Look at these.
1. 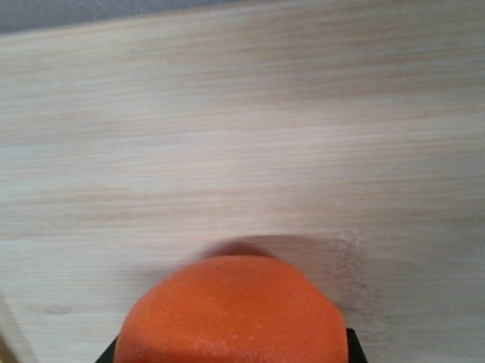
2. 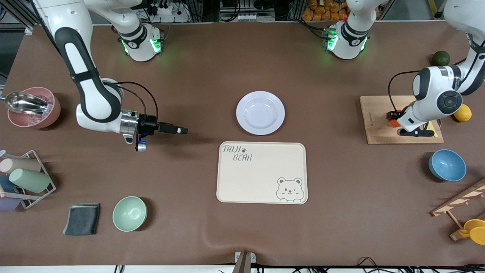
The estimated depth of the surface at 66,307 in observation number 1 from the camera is 18 cm.
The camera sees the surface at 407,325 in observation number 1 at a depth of 15 cm.
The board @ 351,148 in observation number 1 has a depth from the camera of 13 cm.
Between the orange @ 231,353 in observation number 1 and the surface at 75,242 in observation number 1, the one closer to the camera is the orange @ 231,353 in observation number 1.
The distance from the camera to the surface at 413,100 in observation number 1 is 12 cm.
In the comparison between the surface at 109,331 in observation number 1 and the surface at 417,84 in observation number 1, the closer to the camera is the surface at 417,84 in observation number 1.
